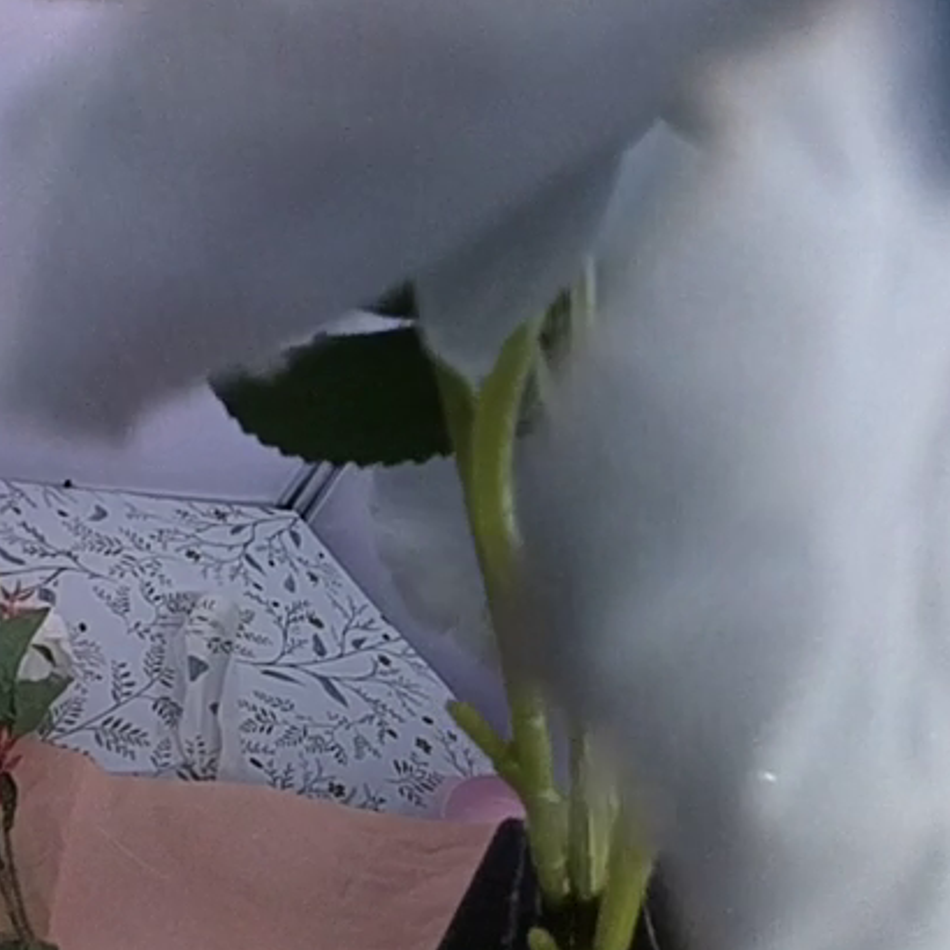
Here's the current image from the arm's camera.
left or right the dark green leaf seen at (33, 693) = Left.
measured depth of the dark green leaf seen at (33, 693) = 33.4 centimeters.
